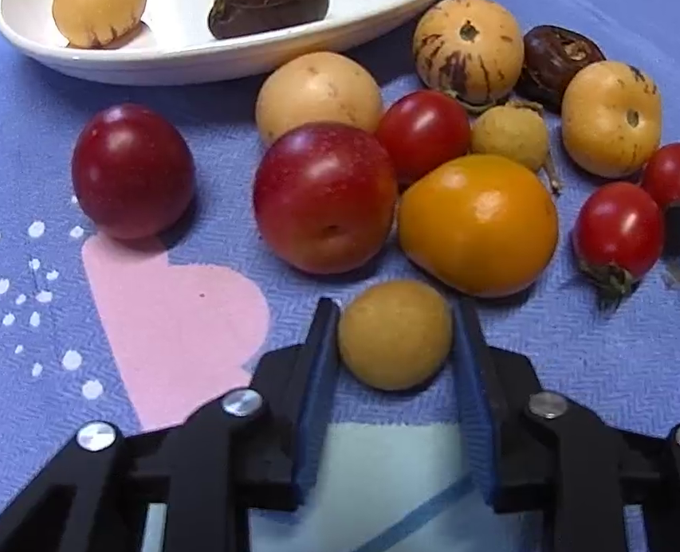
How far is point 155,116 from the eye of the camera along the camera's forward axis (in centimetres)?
13.1

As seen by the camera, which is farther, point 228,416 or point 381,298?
point 381,298

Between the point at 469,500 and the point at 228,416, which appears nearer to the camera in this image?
the point at 228,416

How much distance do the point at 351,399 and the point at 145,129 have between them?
0.300ft

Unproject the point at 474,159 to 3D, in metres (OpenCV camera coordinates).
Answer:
(0.035, -0.030, 0.121)

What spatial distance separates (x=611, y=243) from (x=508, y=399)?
0.064 metres

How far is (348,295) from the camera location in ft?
0.446

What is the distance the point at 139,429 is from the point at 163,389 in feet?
0.043

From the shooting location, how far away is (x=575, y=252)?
0.139 m

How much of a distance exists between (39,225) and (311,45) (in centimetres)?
11.4

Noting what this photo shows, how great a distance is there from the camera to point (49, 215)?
15.0cm

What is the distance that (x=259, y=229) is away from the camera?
125 millimetres

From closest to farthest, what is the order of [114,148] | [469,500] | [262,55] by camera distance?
1. [469,500]
2. [114,148]
3. [262,55]

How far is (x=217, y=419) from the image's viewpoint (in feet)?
0.263

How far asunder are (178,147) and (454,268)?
8.4 cm

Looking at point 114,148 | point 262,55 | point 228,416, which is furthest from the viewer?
point 262,55

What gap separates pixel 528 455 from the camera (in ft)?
0.241

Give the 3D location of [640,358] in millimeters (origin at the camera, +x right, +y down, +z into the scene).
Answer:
(84, 27, 120)

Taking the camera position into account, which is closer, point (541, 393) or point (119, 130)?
point (541, 393)

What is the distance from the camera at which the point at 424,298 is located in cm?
11.2

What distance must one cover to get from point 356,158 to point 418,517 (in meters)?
0.086

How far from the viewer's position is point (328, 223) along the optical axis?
0.117m

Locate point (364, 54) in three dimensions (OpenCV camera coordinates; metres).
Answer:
(0.009, -0.091, 0.188)
